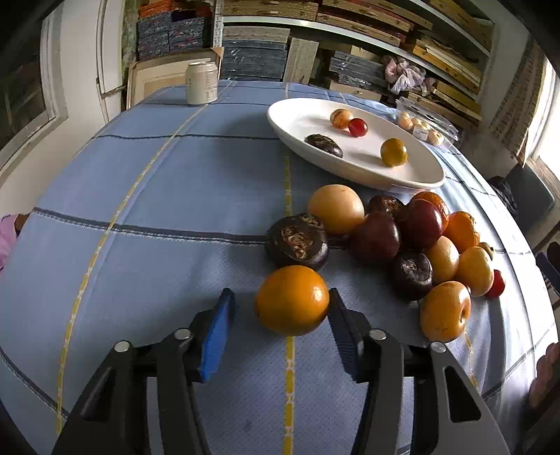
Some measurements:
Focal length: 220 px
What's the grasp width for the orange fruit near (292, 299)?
0.04 meters.
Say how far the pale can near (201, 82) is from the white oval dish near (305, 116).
0.20 meters.
